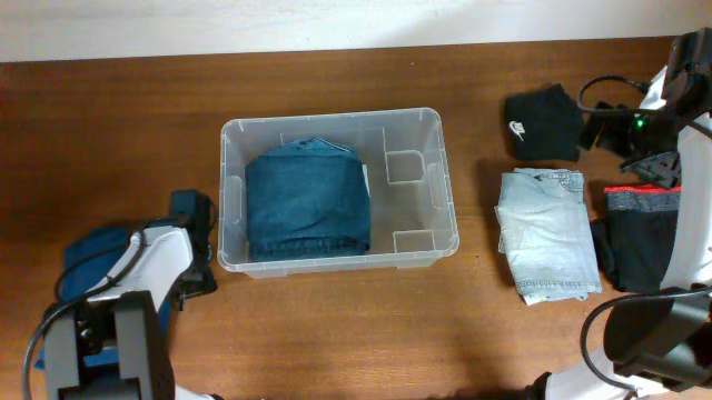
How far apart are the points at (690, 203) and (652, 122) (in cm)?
15.8
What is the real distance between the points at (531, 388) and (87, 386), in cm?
55.8
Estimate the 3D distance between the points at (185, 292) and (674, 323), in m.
0.659
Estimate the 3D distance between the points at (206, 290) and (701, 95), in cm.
71.2
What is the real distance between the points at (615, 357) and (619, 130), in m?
0.314
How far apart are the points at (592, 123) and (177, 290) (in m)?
0.648
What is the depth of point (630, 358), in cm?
47.5
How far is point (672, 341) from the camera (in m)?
0.443
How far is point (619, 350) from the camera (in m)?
0.487
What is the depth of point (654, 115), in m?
0.599
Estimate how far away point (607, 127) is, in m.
0.666
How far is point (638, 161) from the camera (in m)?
0.660
